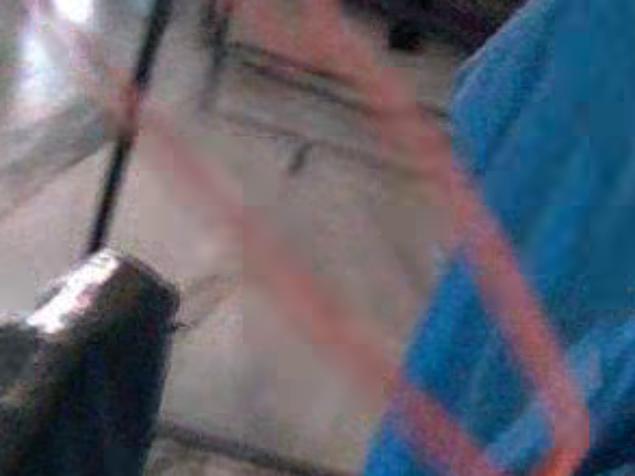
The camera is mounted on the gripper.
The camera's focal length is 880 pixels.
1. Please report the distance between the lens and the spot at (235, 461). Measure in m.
0.989 meters
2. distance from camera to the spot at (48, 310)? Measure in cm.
8.4 centimeters
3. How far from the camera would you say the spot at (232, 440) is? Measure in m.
1.008 meters
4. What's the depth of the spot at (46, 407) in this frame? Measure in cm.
7.0 centimeters
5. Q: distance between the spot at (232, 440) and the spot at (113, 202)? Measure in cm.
30.6 centimeters
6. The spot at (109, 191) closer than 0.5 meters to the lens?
nope
